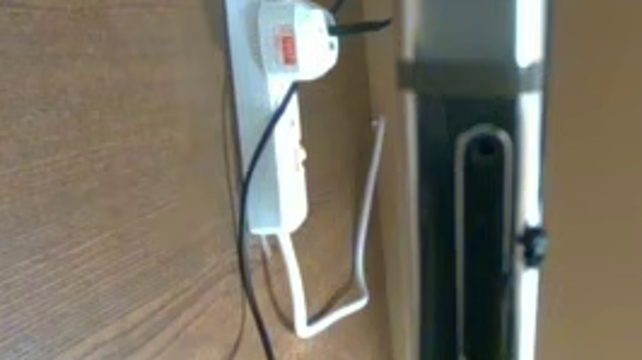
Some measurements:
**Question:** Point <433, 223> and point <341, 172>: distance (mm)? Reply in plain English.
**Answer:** The vector from point <433, 223> to point <341, 172> has a length of 713 millimeters.

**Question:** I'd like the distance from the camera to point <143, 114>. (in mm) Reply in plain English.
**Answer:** The picture puts point <143, 114> at a depth of 415 millimeters.

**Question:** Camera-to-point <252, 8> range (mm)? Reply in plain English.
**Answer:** Along the camera's viewing axis, point <252, 8> is 512 millimeters out.

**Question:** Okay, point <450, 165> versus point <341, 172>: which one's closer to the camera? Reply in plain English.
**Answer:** Out of point <450, 165> and point <341, 172>, closest to the camera is point <450, 165>.

